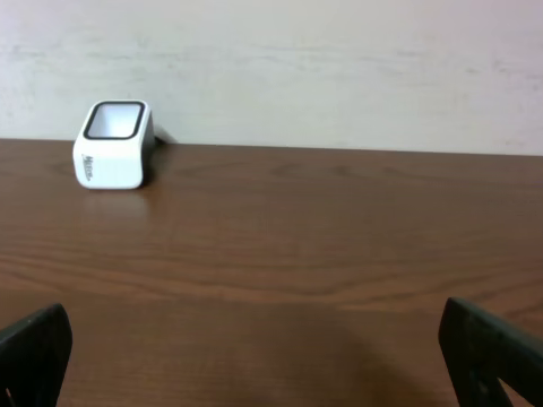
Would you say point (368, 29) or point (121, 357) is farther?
point (368, 29)

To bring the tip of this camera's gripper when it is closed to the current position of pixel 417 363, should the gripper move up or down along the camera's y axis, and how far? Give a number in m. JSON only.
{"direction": "down", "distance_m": 0.083}

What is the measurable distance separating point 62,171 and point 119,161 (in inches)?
5.11

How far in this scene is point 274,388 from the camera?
0.25m

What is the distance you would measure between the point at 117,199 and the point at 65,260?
0.12 metres

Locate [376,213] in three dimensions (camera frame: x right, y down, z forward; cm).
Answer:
(12.5, 1.2, 44.9)

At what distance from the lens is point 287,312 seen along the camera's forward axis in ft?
1.02

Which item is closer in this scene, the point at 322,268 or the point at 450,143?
the point at 322,268

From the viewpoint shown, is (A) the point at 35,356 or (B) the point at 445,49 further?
(B) the point at 445,49

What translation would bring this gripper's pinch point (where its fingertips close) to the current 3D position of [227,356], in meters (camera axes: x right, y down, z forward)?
(-0.026, 0.079, 0.176)

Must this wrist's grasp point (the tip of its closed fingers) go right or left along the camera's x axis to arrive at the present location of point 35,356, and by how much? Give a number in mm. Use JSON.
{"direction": "left", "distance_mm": 44}

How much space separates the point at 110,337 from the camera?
0.916 ft

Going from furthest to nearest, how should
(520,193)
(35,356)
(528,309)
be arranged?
1. (520,193)
2. (528,309)
3. (35,356)

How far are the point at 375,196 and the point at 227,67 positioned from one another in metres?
0.28

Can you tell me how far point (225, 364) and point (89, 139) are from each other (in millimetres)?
332

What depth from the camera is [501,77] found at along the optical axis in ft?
1.81

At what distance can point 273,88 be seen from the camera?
1.837ft

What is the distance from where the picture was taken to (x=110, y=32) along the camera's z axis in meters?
0.52

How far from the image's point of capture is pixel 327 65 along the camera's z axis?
21.34 inches

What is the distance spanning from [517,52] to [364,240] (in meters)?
0.38

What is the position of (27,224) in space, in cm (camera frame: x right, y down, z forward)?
(-27.8, 2.4, 39.9)

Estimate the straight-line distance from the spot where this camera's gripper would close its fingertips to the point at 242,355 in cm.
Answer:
19.5

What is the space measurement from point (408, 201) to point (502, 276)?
0.467 feet

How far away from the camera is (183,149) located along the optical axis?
0.59m

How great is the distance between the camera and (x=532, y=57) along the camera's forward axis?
1.761ft

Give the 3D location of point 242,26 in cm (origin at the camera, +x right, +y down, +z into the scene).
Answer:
(-4.1, -25.1, 51.5)

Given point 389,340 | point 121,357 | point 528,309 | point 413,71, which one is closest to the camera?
point 121,357
